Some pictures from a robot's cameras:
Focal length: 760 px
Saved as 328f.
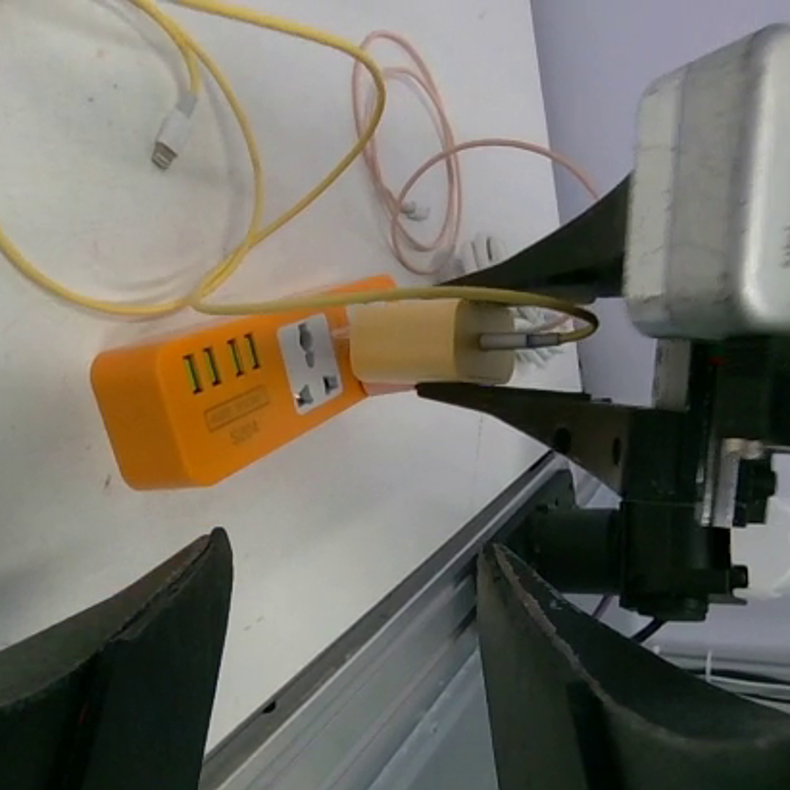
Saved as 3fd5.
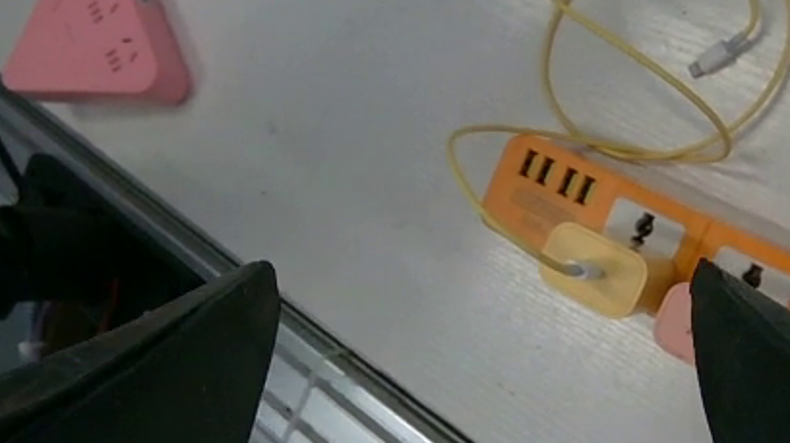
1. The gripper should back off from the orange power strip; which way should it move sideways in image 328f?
right
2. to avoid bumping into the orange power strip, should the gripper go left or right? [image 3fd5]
left
